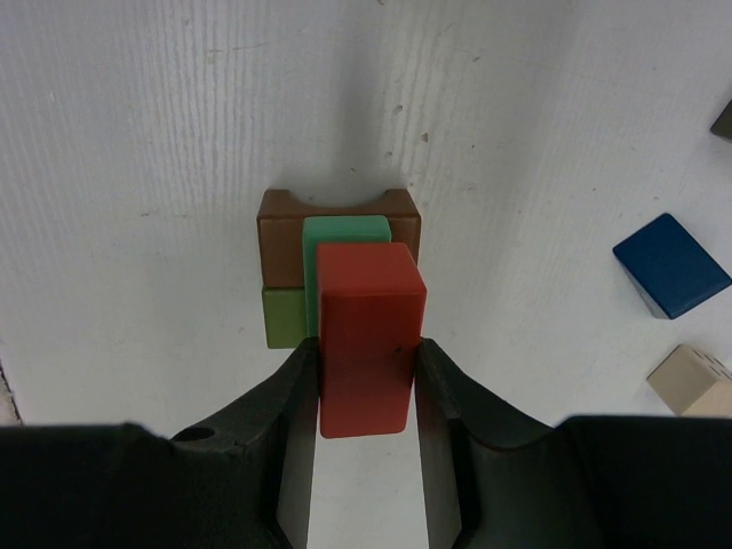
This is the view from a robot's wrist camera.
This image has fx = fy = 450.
I wonder if the brown arch block at [280, 233] is further away from the camera than the red-orange block at [366, 337].
A. No
B. Yes
B. Yes
Looking at this photo, would you say the blue block at [671, 265] is nearer to the camera than the green block at [345, 236]?
A. No
B. Yes
A. No
What depth does the camera see the olive block at [281, 316] at?
A. 0.179 m
B. 0.109 m
C. 0.067 m
A. 0.179 m
please estimate depth for the beige block at [692, 380]
A. 0.237 m
B. 0.500 m
A. 0.237 m
